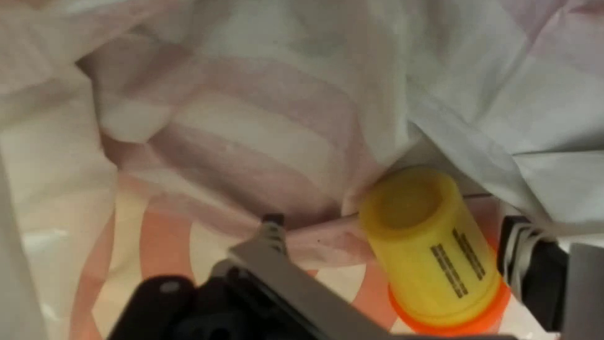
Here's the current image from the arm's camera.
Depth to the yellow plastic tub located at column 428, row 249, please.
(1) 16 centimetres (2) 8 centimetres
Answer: 1
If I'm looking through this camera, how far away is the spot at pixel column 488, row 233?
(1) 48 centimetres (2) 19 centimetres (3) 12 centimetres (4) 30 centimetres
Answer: 2
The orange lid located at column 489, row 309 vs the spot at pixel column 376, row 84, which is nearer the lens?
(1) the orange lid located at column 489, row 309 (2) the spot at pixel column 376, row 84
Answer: 2
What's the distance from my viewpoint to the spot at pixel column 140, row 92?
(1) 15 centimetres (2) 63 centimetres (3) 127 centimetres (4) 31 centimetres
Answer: 1
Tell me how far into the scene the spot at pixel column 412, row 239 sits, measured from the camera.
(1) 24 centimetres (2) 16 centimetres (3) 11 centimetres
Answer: 2
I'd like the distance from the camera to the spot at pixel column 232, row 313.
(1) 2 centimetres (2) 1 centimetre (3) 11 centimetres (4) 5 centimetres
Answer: 3
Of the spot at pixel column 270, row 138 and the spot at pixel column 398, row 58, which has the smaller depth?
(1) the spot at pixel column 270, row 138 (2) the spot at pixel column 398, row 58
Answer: 2
